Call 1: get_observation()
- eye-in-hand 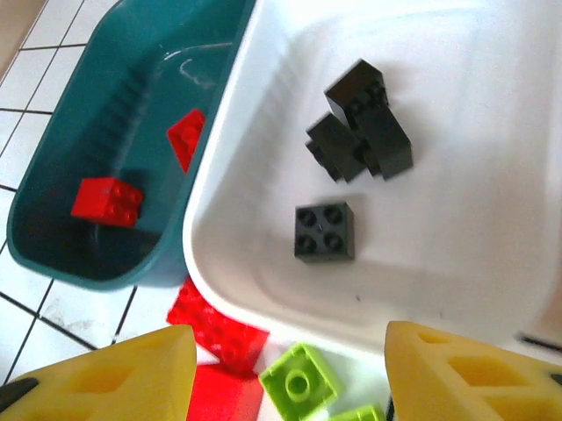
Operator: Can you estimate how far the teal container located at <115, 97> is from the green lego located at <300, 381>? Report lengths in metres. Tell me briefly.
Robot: roughly 0.286 metres
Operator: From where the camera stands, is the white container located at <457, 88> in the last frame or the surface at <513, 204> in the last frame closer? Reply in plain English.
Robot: The surface at <513, 204> in the last frame, by the look of it.
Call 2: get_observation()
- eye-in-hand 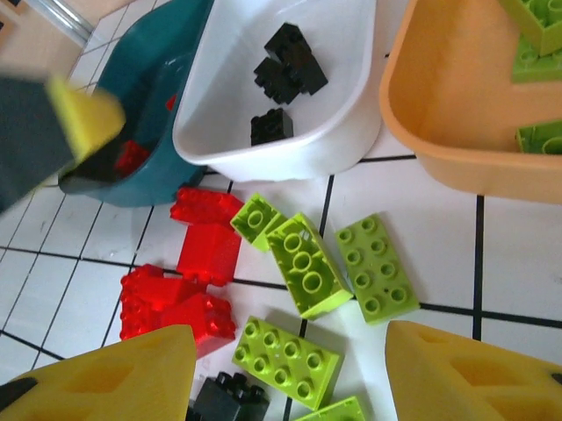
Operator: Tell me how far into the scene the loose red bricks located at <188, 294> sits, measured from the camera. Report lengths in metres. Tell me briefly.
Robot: Depth: 0.263 metres.
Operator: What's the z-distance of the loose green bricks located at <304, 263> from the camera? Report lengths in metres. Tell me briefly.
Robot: Somewhere near 0.230 metres.
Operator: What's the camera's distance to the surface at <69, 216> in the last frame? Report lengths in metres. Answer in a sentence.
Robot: The camera is 0.447 metres from the surface at <69, 216> in the last frame.
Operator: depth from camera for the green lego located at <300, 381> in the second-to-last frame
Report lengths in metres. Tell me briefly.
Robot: Somewhere near 0.181 metres.
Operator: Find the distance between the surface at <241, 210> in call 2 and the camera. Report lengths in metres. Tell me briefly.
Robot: Approximately 0.265 metres.
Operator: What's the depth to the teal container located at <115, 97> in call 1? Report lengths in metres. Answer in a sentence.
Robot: It's 0.315 metres away.
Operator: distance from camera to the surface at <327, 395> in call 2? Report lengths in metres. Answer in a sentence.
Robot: It's roughly 0.195 metres from the lens.
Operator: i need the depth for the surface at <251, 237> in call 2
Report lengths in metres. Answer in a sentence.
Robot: It's roughly 0.256 metres from the lens.
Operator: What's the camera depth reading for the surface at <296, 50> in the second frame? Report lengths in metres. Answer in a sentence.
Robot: It's 0.291 metres away.
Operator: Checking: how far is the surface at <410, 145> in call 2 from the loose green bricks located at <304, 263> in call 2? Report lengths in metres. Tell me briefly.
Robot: Straight line: 0.102 metres.
